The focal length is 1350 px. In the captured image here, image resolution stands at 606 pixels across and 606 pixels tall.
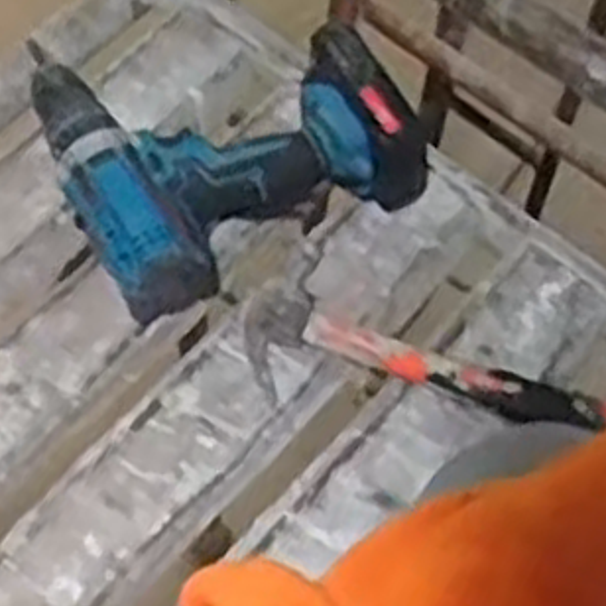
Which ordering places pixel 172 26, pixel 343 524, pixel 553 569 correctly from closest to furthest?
pixel 553 569
pixel 343 524
pixel 172 26

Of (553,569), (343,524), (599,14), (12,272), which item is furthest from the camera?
(599,14)

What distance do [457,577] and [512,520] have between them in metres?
0.022

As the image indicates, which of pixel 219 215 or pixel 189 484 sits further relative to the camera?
pixel 219 215

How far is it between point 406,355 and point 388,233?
9.3 centimetres

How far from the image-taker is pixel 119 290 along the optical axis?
32.15 inches

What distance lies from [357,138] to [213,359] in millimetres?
159

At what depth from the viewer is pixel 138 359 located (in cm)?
83.1

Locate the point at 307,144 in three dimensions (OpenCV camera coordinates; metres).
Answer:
(0.003, -0.098, 0.833)

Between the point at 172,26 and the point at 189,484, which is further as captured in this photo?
the point at 172,26

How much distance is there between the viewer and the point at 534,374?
820 millimetres

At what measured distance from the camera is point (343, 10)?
1121 mm

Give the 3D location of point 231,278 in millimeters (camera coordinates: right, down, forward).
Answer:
(-45, -16, 849)

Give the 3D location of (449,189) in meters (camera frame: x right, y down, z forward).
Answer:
(0.094, -0.073, 0.871)

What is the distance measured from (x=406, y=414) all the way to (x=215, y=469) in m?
0.116

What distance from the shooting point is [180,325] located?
2.731 feet

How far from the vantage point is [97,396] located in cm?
81.5

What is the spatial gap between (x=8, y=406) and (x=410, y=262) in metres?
0.259

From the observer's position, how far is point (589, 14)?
1.586 metres

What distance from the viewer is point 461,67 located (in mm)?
1067

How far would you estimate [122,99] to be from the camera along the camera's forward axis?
35.80 inches

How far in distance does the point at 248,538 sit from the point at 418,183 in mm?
249

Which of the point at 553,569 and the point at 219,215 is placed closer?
the point at 553,569
